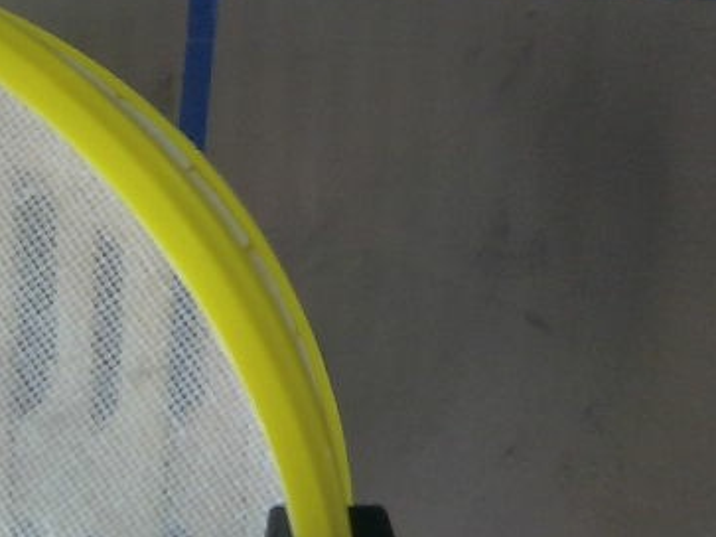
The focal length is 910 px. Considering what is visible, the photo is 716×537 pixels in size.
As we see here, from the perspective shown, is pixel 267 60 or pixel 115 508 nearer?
pixel 115 508

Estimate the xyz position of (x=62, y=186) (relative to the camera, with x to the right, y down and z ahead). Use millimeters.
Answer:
(-48, -13, 144)

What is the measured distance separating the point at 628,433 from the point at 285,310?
0.808 feet

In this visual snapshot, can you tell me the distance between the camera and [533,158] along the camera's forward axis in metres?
0.332

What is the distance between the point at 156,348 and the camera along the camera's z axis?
0.492 feet

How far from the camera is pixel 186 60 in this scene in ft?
1.044

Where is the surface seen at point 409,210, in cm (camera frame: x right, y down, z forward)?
(1.8, -2.1, 33.1)

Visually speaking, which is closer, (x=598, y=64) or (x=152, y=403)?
(x=152, y=403)

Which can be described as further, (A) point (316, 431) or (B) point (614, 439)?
(B) point (614, 439)

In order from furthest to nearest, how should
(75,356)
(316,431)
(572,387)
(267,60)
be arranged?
1. (572,387)
2. (267,60)
3. (75,356)
4. (316,431)

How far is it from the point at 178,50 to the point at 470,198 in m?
0.117

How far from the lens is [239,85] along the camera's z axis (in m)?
0.321

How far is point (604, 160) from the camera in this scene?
334 mm

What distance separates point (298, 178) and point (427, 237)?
0.051m

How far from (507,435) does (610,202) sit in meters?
0.092

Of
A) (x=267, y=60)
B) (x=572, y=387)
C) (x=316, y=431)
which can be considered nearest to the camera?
(x=316, y=431)

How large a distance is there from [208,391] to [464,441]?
0.206m

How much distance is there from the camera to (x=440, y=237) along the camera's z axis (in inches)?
13.09

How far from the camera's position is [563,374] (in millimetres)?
342

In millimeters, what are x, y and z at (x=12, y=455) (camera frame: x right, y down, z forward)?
(-59, 32, 153)

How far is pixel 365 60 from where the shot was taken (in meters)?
0.323

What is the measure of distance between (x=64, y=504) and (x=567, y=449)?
23.0 cm

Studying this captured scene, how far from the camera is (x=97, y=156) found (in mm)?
117
